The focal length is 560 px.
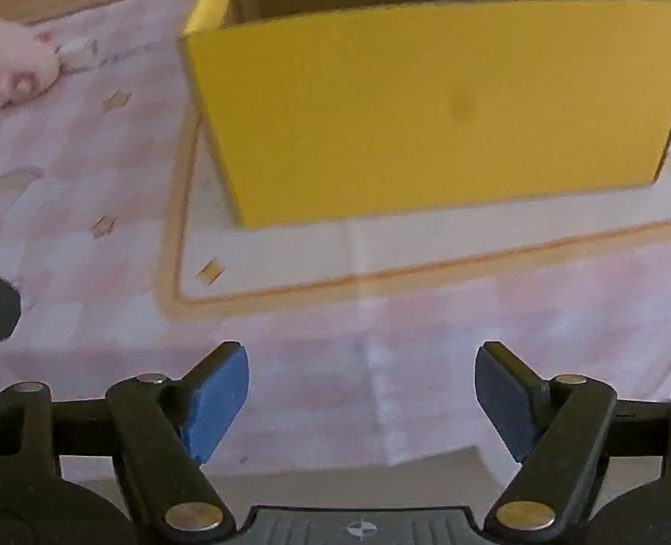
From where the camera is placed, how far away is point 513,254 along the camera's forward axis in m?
0.269

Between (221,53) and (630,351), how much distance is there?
264 millimetres

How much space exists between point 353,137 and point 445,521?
212mm

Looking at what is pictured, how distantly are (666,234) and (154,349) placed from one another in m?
0.268

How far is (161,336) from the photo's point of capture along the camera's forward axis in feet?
0.862

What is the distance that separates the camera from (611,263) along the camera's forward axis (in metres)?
0.258

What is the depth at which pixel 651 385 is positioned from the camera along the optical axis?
1.091 ft

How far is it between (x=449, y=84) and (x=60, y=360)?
0.764ft

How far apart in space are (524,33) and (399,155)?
0.082m

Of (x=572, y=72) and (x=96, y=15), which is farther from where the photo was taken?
(x=96, y=15)

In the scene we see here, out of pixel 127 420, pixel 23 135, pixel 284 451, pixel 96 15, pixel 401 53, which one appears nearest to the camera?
pixel 127 420

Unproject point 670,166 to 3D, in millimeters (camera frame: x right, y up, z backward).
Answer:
(201, 60, -292)

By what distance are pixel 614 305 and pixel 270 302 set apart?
0.168 meters

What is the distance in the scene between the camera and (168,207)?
1.039 feet

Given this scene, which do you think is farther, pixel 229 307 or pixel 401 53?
pixel 229 307

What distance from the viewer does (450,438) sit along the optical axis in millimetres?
346

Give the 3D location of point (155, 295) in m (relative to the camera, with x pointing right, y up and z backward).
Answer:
(-0.092, -0.013, -0.278)

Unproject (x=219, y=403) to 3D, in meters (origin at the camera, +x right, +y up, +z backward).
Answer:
(-0.024, -0.028, -0.115)

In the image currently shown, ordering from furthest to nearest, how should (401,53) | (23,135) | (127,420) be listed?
(23,135), (401,53), (127,420)

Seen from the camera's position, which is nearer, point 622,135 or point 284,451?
point 622,135

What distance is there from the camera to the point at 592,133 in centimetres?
25.4

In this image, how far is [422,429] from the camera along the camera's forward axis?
333 millimetres

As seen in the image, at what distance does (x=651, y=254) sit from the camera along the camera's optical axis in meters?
0.257
